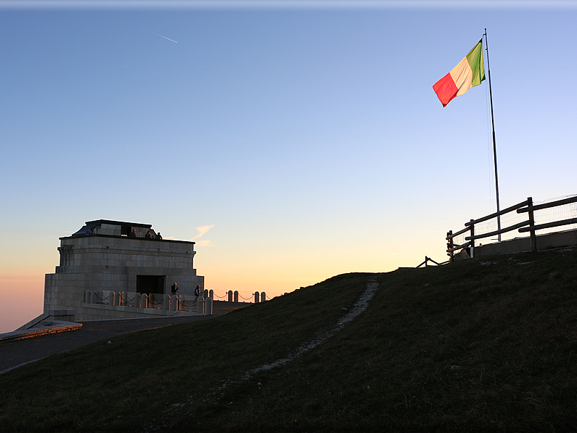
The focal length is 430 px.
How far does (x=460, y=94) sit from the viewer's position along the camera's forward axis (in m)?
24.6

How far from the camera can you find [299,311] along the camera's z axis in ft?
56.1

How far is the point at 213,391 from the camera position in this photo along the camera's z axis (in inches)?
343

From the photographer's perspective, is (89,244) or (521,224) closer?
(521,224)

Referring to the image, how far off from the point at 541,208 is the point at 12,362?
714 inches

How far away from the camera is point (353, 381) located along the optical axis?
7489 millimetres

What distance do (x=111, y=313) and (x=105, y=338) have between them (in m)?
14.4

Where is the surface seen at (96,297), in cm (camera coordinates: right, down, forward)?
(-1485, 626, 3341)

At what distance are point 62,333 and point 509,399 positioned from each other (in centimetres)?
2087

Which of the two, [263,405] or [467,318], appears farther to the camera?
[467,318]

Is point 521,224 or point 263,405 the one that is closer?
point 263,405

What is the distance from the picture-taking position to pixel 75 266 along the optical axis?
35335 mm

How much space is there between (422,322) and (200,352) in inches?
267

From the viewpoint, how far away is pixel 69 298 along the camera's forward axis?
115 feet

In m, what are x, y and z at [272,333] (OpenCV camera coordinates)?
(-0.51, 3.81, 13.86)

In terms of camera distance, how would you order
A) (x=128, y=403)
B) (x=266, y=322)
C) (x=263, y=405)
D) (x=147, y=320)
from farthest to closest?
(x=147, y=320)
(x=266, y=322)
(x=128, y=403)
(x=263, y=405)

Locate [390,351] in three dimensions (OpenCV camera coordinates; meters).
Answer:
(2.14, 2.82, 8.83)

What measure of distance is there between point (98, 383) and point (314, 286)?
14413mm

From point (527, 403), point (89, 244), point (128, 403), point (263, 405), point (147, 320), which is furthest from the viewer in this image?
point (89, 244)

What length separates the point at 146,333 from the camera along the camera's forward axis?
17398 mm

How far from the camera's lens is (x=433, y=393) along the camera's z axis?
6.27 meters

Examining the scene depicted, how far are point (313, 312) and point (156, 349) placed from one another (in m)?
5.60

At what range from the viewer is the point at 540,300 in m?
8.72
